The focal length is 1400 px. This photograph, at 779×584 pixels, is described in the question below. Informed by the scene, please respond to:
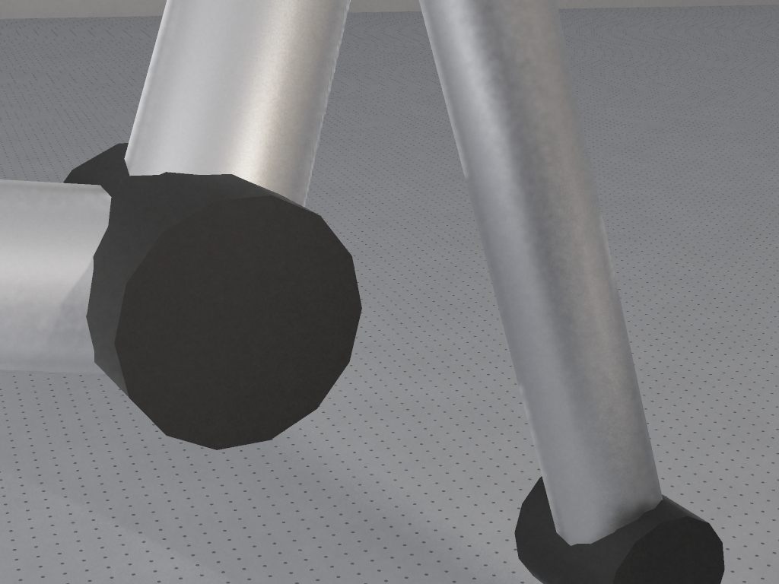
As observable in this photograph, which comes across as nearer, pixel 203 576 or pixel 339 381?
pixel 203 576

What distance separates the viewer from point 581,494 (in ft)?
1.586

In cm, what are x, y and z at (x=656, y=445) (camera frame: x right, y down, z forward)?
(16.5, 9.5, 86.5)

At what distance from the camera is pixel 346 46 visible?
2511 mm

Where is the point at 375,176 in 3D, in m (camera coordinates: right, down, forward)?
(-0.015, -0.127, 1.539)

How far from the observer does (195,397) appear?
276 millimetres

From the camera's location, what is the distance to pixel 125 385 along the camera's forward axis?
0.268 meters

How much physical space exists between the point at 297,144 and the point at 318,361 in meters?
0.048

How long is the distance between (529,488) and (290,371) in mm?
536

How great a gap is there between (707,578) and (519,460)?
338 millimetres

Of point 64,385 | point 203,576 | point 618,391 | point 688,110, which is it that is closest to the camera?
point 618,391

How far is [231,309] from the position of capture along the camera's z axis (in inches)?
10.82

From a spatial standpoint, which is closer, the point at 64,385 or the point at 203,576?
the point at 203,576

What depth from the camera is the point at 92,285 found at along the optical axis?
0.911 feet

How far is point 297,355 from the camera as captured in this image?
0.936 feet

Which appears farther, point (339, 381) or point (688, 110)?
point (688, 110)

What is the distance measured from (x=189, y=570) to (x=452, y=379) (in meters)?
0.308

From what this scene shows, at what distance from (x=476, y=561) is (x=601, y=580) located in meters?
0.240

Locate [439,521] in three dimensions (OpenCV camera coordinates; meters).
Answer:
(0.027, 0.125, 0.762)

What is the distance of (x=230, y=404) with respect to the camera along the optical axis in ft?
0.922

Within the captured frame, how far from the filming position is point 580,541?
49.6 centimetres

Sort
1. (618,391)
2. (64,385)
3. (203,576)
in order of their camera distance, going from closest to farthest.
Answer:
(618,391) < (203,576) < (64,385)

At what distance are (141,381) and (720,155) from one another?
4.908ft
